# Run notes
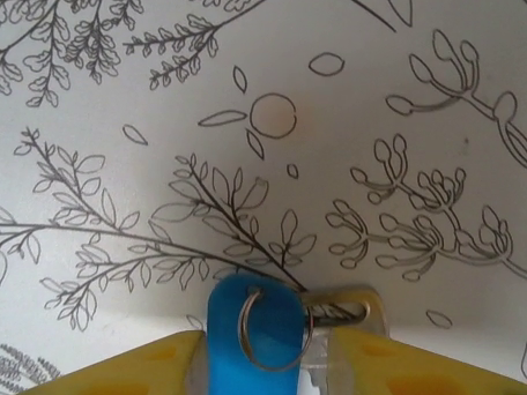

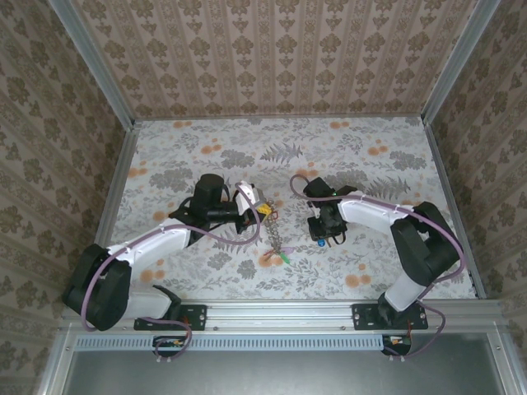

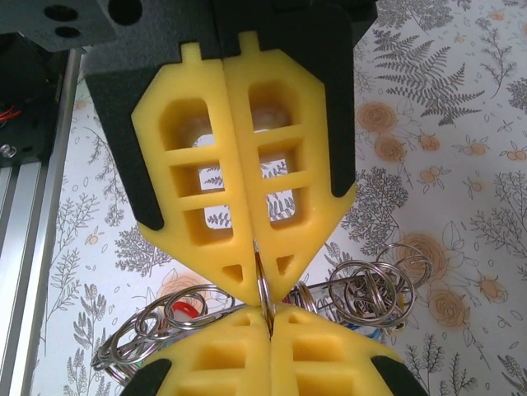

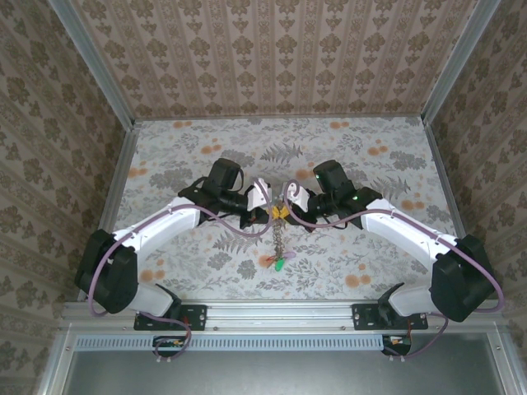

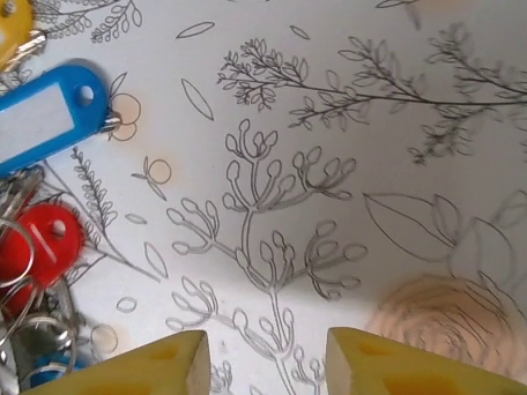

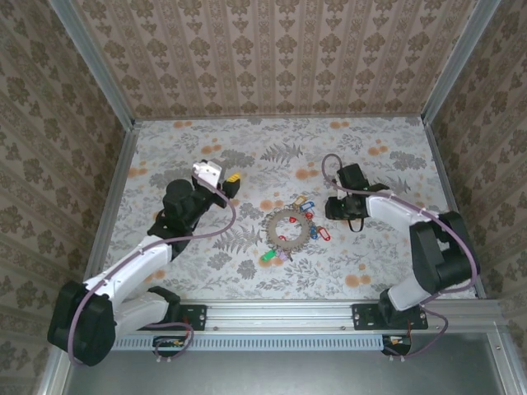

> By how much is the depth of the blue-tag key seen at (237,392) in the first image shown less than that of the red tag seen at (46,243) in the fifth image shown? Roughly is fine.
32 mm
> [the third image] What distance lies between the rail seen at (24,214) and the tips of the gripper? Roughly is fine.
About 308 mm
